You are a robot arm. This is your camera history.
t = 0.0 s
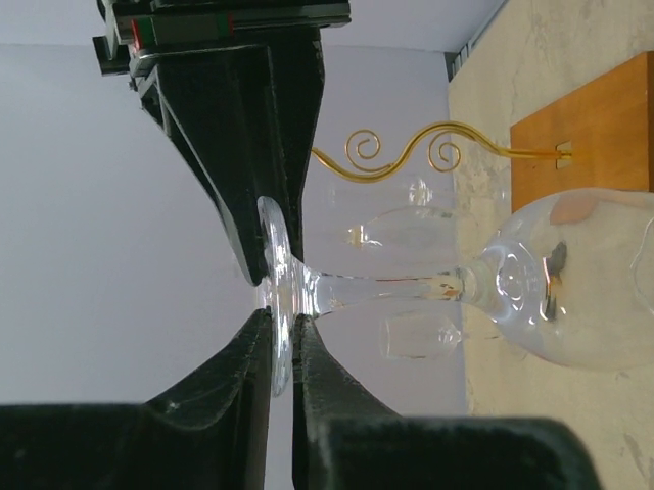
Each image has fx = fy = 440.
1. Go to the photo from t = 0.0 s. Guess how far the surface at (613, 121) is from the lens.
about 39.0 cm
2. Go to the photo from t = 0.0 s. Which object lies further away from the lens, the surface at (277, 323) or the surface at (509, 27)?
the surface at (509, 27)
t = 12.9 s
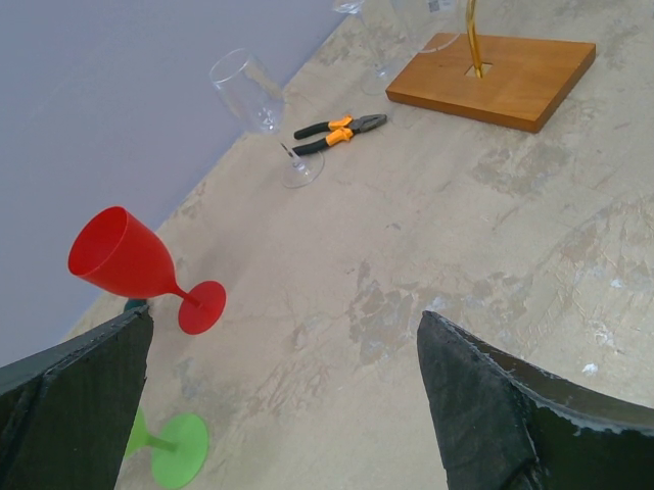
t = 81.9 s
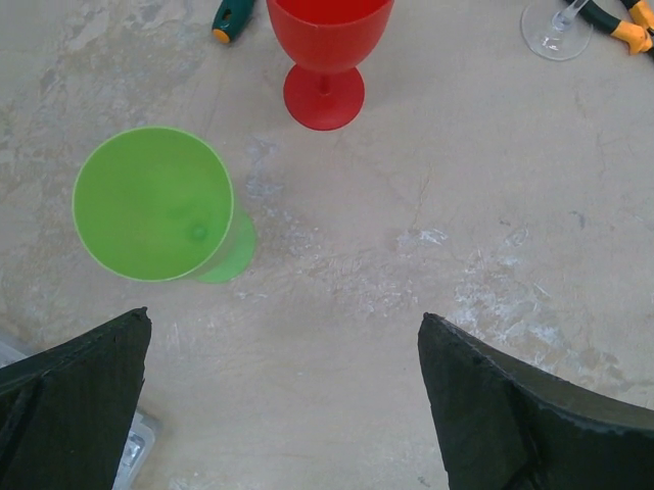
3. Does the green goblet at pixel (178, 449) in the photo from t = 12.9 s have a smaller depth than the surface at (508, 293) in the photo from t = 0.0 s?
no
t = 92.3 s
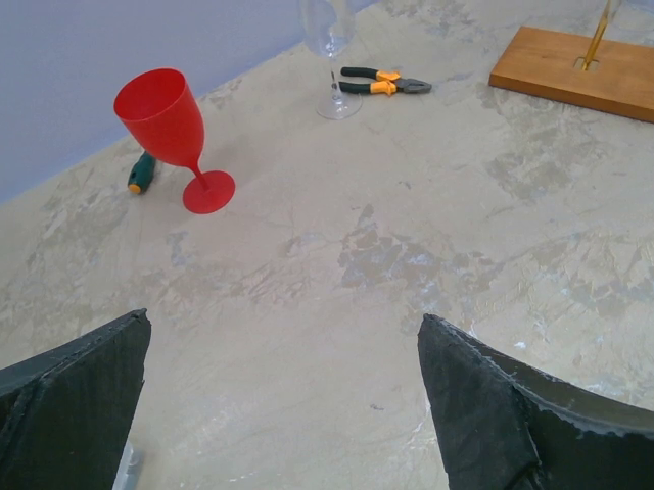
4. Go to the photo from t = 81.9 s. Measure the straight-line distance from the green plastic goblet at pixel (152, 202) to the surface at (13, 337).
about 20.9 cm
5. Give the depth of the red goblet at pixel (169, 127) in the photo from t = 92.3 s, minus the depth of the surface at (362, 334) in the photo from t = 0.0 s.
-31.3 cm
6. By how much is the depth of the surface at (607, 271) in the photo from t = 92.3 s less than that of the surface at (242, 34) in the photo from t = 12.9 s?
23.1 cm
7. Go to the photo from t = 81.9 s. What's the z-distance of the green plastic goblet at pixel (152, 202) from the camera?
about 28.4 cm
